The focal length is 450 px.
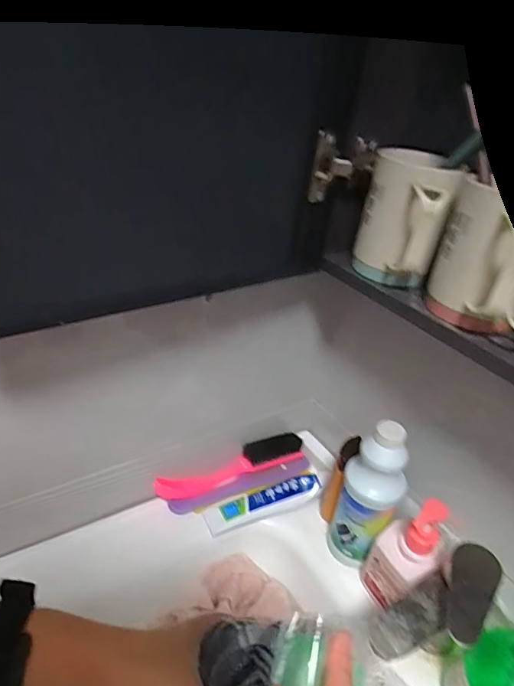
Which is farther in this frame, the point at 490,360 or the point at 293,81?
the point at 490,360

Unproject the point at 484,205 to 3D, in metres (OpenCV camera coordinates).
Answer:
(0.167, -0.100, 0.337)

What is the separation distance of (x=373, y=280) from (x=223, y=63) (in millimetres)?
267

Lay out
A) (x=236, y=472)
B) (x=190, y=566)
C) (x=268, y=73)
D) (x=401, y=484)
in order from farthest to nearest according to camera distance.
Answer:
(x=236, y=472) → (x=190, y=566) → (x=401, y=484) → (x=268, y=73)

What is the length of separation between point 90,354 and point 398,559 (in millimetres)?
377

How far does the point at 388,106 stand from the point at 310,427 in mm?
444

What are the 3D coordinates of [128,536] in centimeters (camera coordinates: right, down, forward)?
(-16.1, 24.1, 55.1)

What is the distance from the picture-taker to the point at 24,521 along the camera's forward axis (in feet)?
1.589

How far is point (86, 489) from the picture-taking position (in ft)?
1.691

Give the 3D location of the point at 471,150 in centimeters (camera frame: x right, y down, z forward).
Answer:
(16.7, -14.9, 35.7)

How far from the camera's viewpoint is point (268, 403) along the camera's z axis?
0.637m

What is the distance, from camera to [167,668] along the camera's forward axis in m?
0.254

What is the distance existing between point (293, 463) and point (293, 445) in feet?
0.087

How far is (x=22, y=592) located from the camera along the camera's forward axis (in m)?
0.267

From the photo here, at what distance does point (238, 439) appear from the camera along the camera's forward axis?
63.1 centimetres

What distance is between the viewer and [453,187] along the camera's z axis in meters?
0.368

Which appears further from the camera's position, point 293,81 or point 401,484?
point 401,484

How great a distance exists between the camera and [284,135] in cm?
35.1

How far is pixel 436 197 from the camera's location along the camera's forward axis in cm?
35.8

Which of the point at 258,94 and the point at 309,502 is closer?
the point at 258,94

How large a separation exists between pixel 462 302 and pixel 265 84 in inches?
8.64

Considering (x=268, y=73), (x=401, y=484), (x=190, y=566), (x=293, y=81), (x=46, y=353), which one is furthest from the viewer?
(x=190, y=566)

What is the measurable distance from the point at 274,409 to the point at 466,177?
38.7 centimetres
